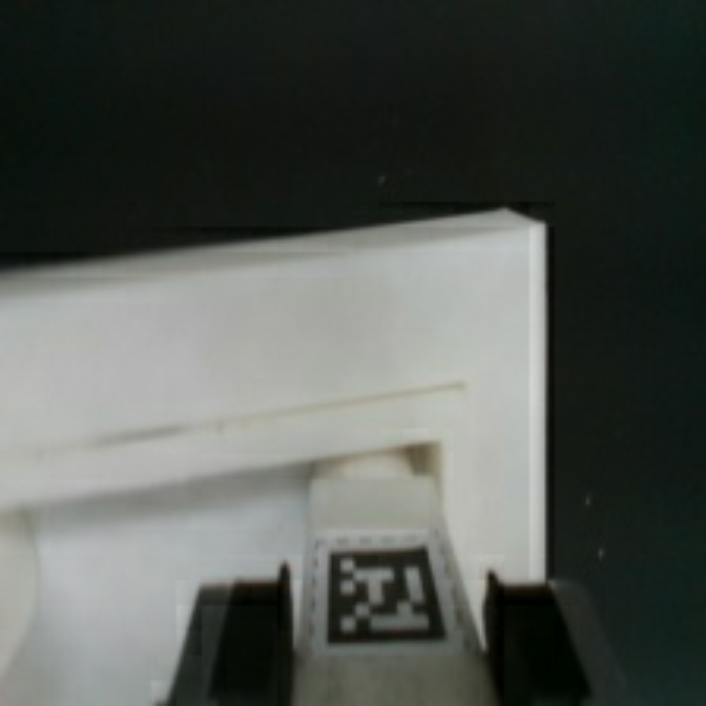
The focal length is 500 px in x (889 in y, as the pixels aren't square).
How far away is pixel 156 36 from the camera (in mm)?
137

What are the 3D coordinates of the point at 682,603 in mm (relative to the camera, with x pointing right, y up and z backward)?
(110, -49, -169)

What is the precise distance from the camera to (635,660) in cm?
17.0

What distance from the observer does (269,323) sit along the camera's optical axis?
120 mm

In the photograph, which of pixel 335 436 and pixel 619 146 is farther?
pixel 619 146

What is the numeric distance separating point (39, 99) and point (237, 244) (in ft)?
0.19

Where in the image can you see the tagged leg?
(386, 594)

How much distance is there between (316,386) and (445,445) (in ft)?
0.11

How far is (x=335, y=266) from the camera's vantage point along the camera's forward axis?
0.391ft

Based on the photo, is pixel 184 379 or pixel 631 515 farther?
pixel 631 515

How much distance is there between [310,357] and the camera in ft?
0.40

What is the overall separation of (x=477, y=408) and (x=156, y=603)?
0.338ft

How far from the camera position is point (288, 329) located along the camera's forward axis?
12.0 centimetres

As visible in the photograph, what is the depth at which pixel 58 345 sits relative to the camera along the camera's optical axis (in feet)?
0.38

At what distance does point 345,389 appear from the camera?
0.12 metres

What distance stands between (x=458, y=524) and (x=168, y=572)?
88mm

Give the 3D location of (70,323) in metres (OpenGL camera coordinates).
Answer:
(-0.067, 0.003, -0.117)

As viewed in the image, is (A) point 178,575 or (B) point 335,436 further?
(A) point 178,575
